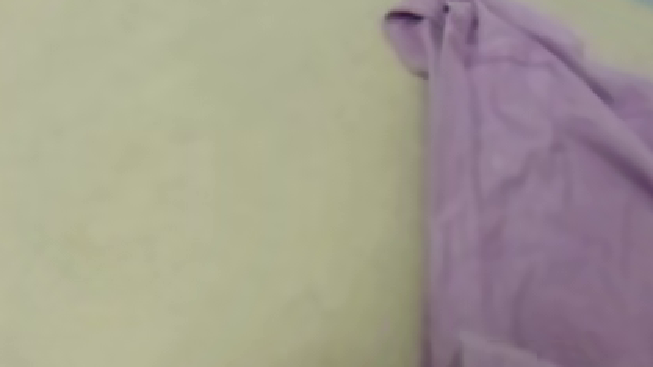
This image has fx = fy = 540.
1. Estimate how far from the lens the spot at (442, 127) is. Report lengths in cm. A rough figure will do. Format: JSON
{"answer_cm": 24}
2. farther from camera: the spot at (649, 32) than the spot at (561, 178)? Format: JSON
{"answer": true}
3. What's the range from the camera to the spot at (263, 366)? Report lengths in cm. A rough figure will do. Format: JSON
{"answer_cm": 19}
4. Please verify whether the lens is less than 60 centimetres from the spot at (285, 24). Format: JSON
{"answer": true}
